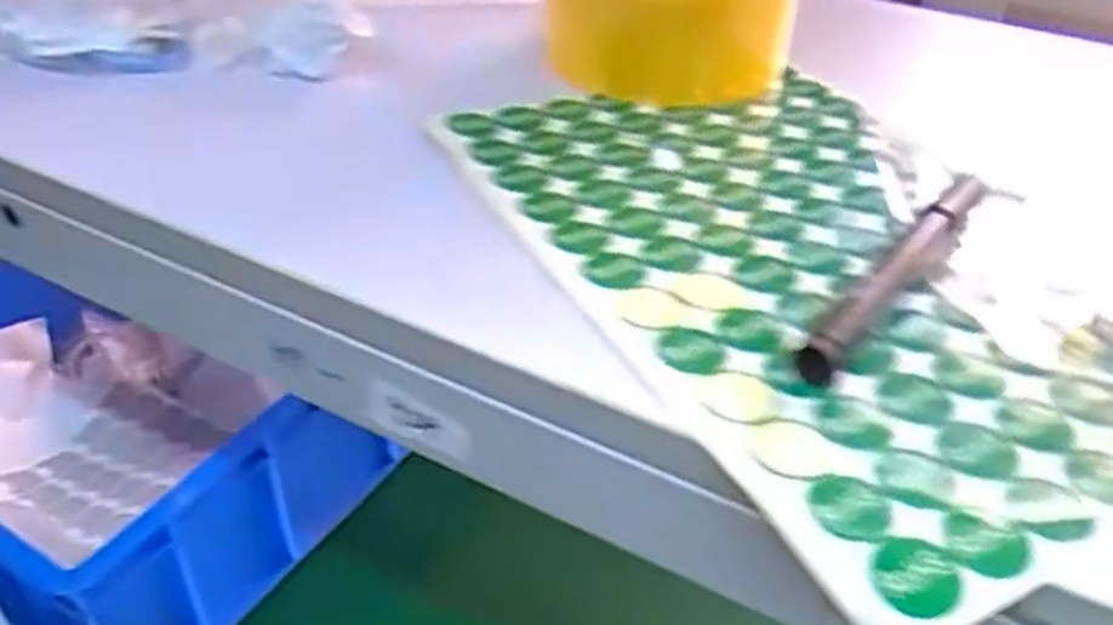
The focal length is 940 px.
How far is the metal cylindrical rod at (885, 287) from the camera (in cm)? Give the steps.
Edge pixels: (981, 179), (800, 375)
Real size ~ 8.7 cm
Apparent size = sqrt((981 - 800)**2 + (375 - 179)**2) = 267 px
Depth = focal length * real size / apparent size = 940 * 8.7 / 267 = 30.6 cm
